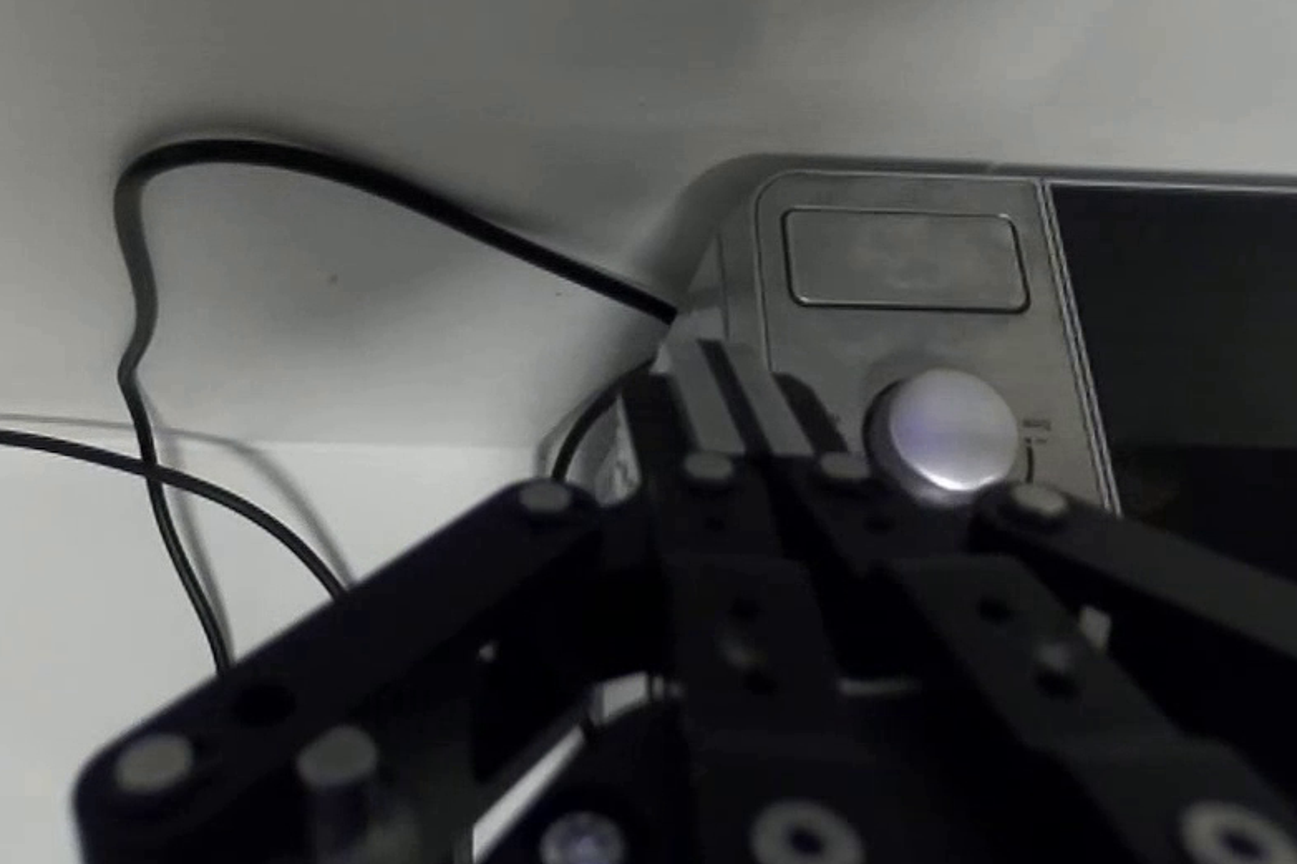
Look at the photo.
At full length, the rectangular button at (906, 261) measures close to 5.9 cm.
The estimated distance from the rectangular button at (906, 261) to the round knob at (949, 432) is 4.9 cm.
